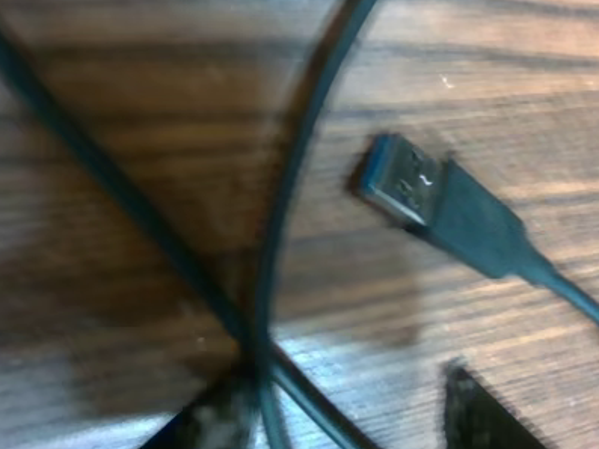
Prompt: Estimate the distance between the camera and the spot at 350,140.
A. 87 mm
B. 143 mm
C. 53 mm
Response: A

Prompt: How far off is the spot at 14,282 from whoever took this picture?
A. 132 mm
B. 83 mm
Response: B

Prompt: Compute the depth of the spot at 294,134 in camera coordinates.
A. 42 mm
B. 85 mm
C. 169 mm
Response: B

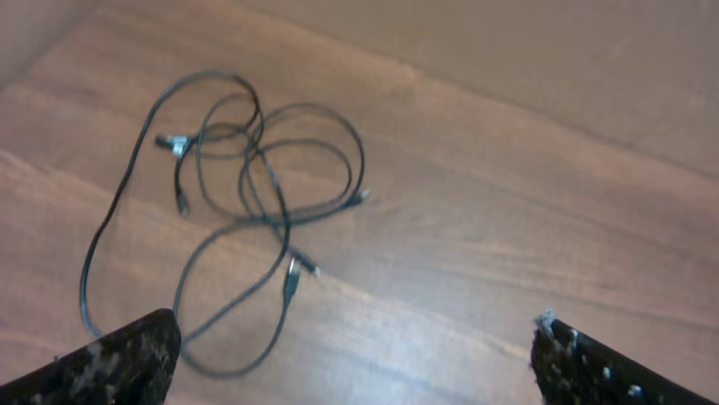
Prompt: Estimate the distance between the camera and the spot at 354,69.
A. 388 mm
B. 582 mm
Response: B

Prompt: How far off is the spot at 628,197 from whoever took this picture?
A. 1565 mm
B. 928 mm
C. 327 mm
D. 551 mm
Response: D

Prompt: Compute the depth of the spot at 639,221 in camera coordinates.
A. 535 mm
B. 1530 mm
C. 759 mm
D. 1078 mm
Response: A

